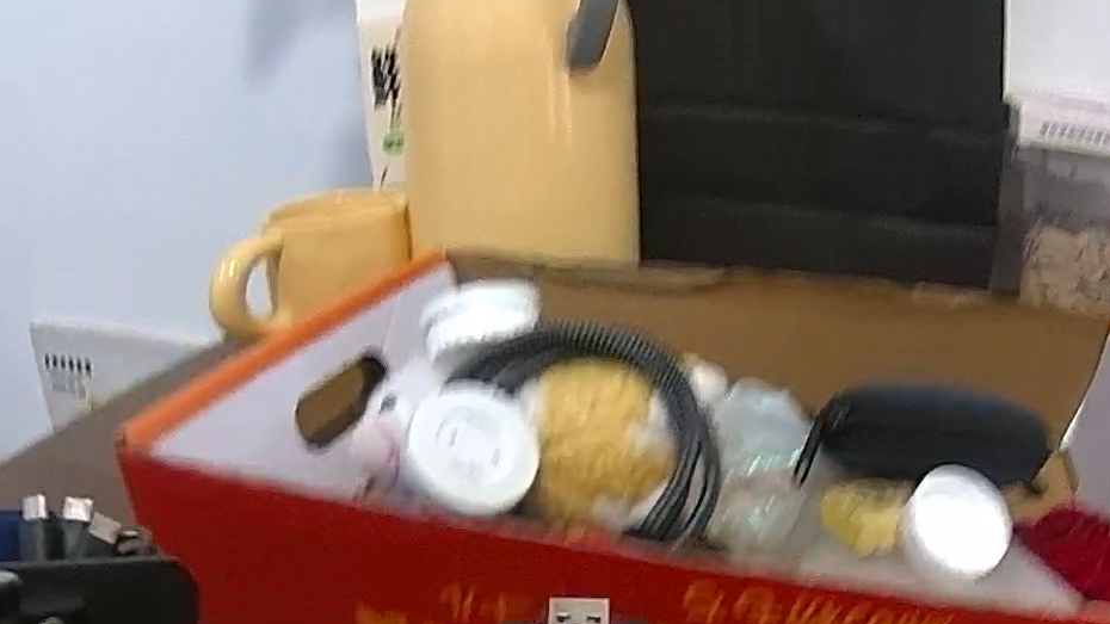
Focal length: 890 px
distance from the red cardboard box seen at (811, 622) to the yellow sponge-like ball seen at (591, 425) (meters): 0.110
distance from the coiled black hose seen at (697, 434) to the black pouch seen at (930, 431) (meters): 0.070
true width of the yellow sponge-like ball seen at (591, 425) (meters): 0.039
